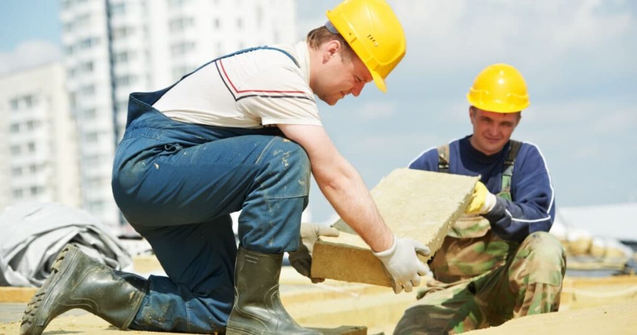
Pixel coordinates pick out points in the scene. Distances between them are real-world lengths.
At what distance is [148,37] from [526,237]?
167 feet

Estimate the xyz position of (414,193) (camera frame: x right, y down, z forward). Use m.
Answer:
(0.50, 0.13, 4.05)

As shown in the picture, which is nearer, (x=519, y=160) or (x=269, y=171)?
(x=269, y=171)

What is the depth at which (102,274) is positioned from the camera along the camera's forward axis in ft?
10.7

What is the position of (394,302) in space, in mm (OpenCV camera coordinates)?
(630, 1123, 6527)

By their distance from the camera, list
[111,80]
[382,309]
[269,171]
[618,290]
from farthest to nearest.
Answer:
[111,80] > [618,290] > [382,309] > [269,171]

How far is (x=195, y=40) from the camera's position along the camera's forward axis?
50.0m

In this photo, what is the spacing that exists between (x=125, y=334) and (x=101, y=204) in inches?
2122

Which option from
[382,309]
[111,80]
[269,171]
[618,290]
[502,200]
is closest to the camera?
[269,171]

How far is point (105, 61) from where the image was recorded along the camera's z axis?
5444cm

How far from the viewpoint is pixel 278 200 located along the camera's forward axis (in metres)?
2.97

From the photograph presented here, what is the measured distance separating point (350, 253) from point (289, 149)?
61 cm

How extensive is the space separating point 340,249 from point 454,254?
148 cm

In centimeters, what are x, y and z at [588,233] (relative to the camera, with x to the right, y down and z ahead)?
(413, 100, 1198)

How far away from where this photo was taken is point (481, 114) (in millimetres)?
4855

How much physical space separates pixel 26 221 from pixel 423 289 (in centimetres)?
294

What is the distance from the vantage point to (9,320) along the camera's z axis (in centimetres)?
394

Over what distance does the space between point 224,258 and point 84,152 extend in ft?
177

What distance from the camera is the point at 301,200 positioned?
3.02 m

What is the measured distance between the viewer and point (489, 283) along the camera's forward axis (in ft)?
14.8

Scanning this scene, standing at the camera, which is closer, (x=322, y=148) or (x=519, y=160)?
(x=322, y=148)

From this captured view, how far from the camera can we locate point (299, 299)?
6.31m

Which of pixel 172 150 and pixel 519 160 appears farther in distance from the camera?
pixel 519 160
